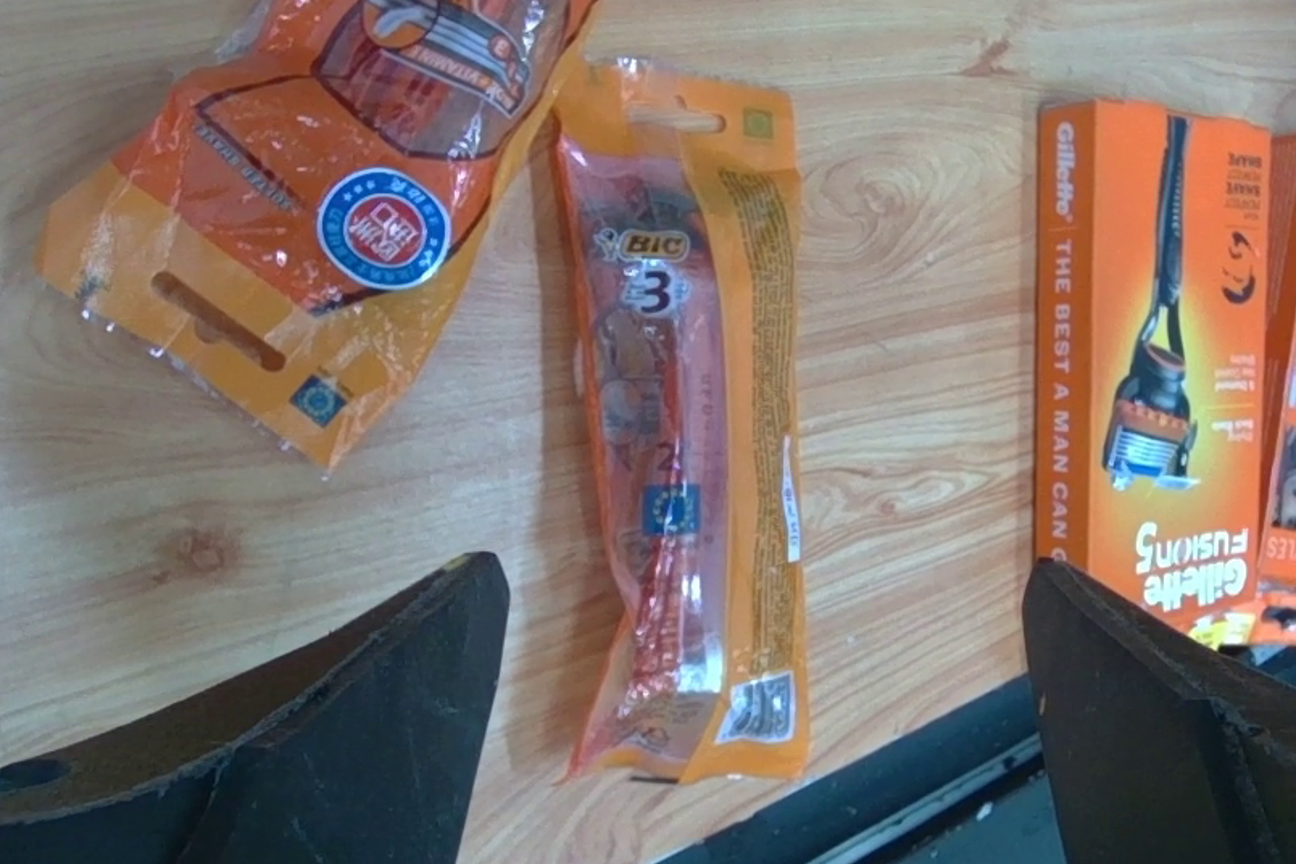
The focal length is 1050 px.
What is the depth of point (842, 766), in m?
0.321
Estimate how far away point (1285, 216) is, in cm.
40.6
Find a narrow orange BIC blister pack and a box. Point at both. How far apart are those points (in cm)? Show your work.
Narrow orange BIC blister pack: pixel (679, 142), depth ≈ 26.6 cm
Box: pixel (1151, 194), depth ≈ 34.3 cm
Gap across the image ≈ 14.9 cm
Depth gap = 34.3 − 26.6 = 7.7 cm
Distance = √(gap across the image² + depth gap²) = √(14.9² + 7.7²) = 16.8 cm
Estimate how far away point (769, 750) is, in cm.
27.4
